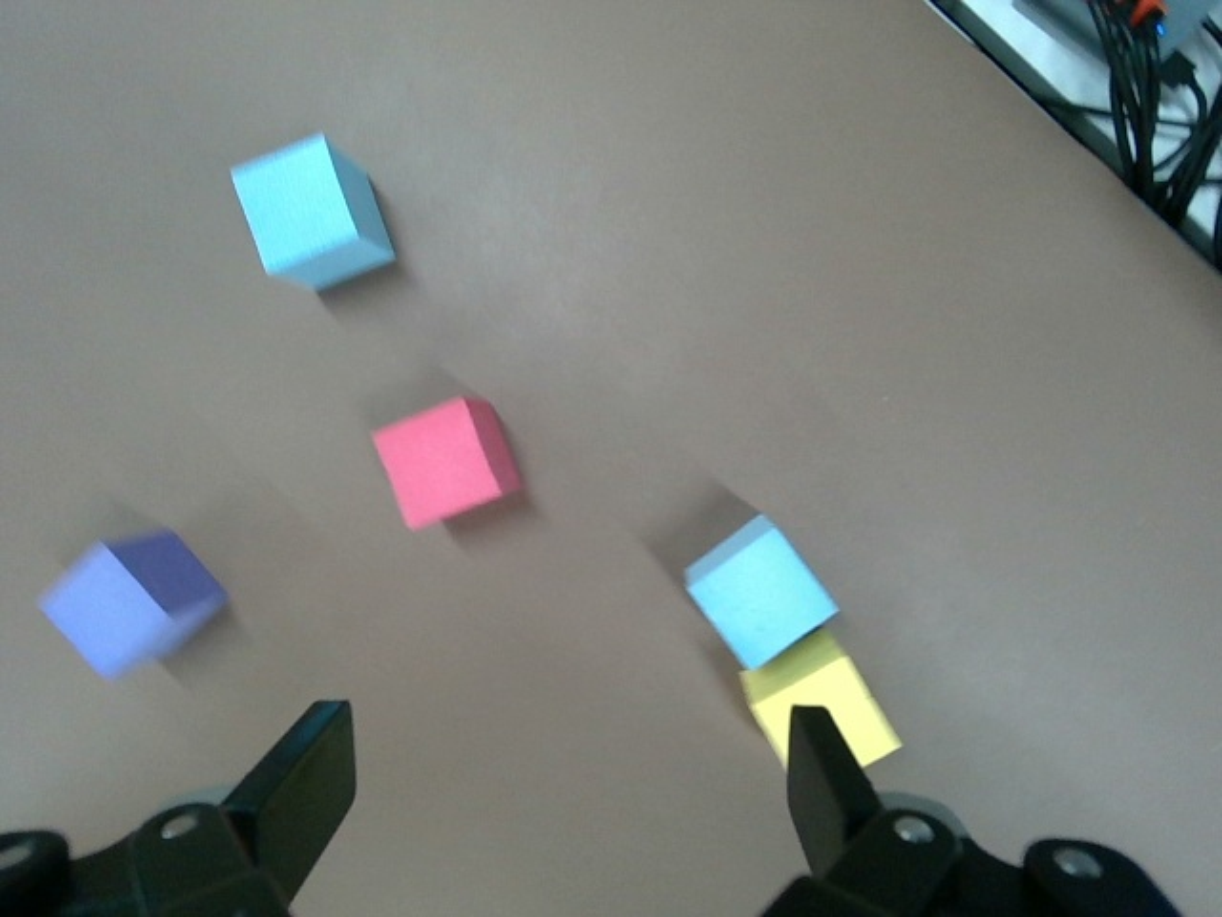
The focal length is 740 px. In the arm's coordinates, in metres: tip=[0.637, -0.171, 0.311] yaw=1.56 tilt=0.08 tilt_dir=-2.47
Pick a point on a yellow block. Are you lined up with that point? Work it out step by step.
Yellow block: pixel (812, 673)
Going straight down, the gripper lands at: (628, 551)
Gap right in the image ≈ 0.105 m
Gap up in the image ≈ -0.062 m
Image right, in the arm's axes = (cos(yaw), sin(yaw)) = (cos(1.56), sin(1.56)) = (0.011, 1.000)
Image up, in the arm's axes = (-sin(yaw), cos(yaw)) = (-1.000, 0.011)
Move = gap right * image right + gap up * image up = 0.105 * (0.011, 1.000) + (-0.062) * (-1.000, 0.011) = (0.063, 0.104) m
New position = tip + move = (0.637, -0.171) + (0.063, 0.104) = (0.700, -0.067) m
Distance to move = sqrt(0.063^2 + 0.104^2) = 0.122 m
Lined up (within 0.02 m)? 0.122 >= 0.02, so no
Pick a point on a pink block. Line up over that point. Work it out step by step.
Pink block: pixel (447, 457)
Going straight down, the gripper lands at: (628, 551)
Gap right in the image ≈ -0.099 m
Gap up in the image ≈ 0.064 m
Image right, in the arm's axes = (cos(yaw), sin(yaw)) = (cos(1.56), sin(1.56)) = (0.011, 1.000)
Image up, in the arm's axes = (-sin(yaw), cos(yaw)) = (-1.000, 0.011)
Move = gap right * image right + gap up * image up = -0.099 * (0.011, 1.000) + 0.064 * (-1.000, 0.011) = (-0.065, -0.098) m
New position = tip + move = (0.637, -0.171) + (-0.065, -0.098) = (0.572, -0.269) m
Distance to move = sqrt((-0.065)^2 + (-0.098)^2) = 0.118 m
Already lined up (within 0.02 m)? 0.118 >= 0.02, so no
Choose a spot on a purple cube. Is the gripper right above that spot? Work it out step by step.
Purple cube: pixel (138, 597)
Going straight down, the gripper lands at: (628, 551)
Gap right in the image ≈ -0.294 m
Gap up in the image ≈ -0.017 m
Image right, in the arm's axes = (cos(yaw), sin(yaw)) = (cos(1.56), sin(1.56)) = (0.011, 1.000)
Image up, in the arm's axes = (-sin(yaw), cos(yaw)) = (-1.000, 0.011)
Move = gap right * image right + gap up * image up = -0.294 * (0.011, 1.000) + (-0.017) * (-1.000, 0.011) = (0.014, -0.294) m
New position = tip + move = (0.637, -0.171) + (0.014, -0.294) = (0.651, -0.465) m
Distance to move = sqrt(0.014^2 + (-0.294)^2) = 0.294 m
Lined up (within 0.02 m)? 0.294 >= 0.02, so no
